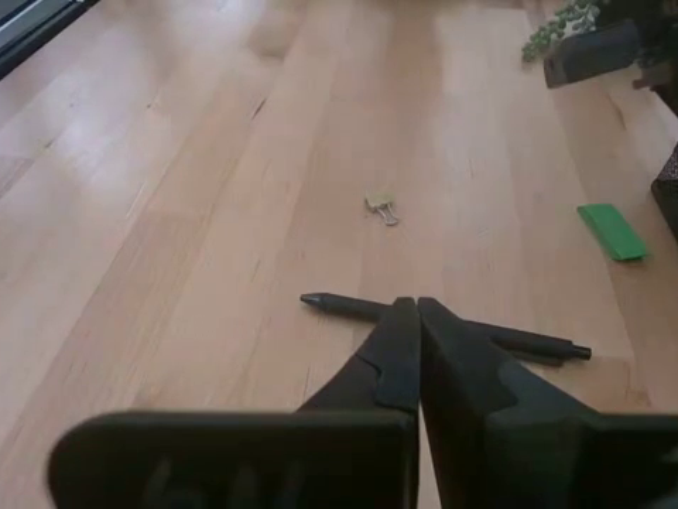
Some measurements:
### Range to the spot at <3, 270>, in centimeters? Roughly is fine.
26 centimeters

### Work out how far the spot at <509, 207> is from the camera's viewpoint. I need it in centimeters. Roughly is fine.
28 centimeters

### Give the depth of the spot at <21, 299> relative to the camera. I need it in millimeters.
250 millimeters

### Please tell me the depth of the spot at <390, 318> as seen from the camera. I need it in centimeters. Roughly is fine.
9 centimeters

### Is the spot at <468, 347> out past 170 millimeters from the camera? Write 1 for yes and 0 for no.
0

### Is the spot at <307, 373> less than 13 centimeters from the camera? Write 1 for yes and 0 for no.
0

